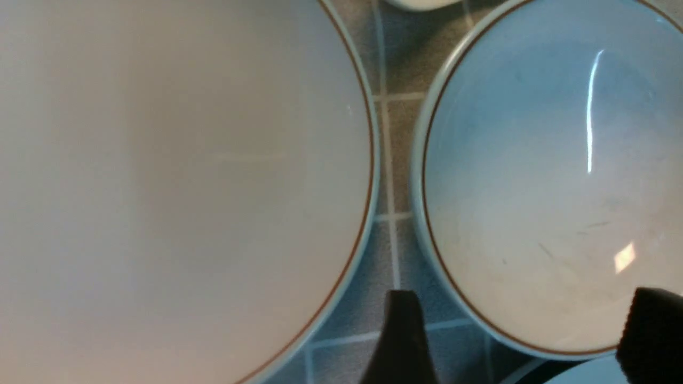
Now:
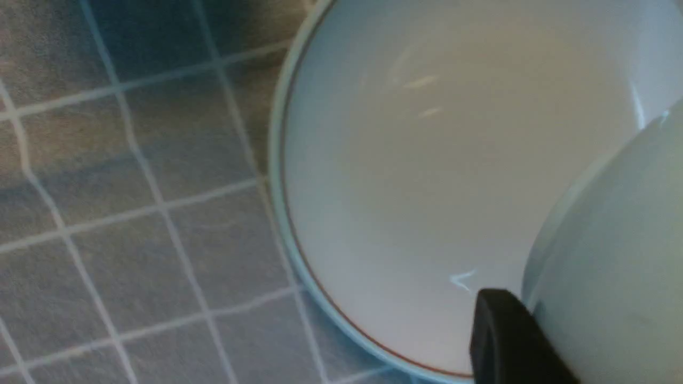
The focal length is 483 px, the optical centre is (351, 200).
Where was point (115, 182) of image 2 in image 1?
out of view
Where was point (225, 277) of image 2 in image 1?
out of view
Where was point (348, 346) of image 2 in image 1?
out of view
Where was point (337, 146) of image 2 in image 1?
out of view
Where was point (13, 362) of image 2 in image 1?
out of view
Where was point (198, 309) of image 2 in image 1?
out of view
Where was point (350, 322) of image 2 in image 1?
out of view
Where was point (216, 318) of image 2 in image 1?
out of view
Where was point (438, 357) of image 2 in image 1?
out of view
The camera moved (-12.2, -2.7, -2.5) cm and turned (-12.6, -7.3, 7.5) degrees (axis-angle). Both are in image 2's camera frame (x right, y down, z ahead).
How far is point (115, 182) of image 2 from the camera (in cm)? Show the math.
In image 1: out of view, so can't triangulate
Depth by eye ≈ 18.7 cm
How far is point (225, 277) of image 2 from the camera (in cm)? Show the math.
In image 1: out of view, so can't triangulate
Depth by eye ≈ 20.0 cm
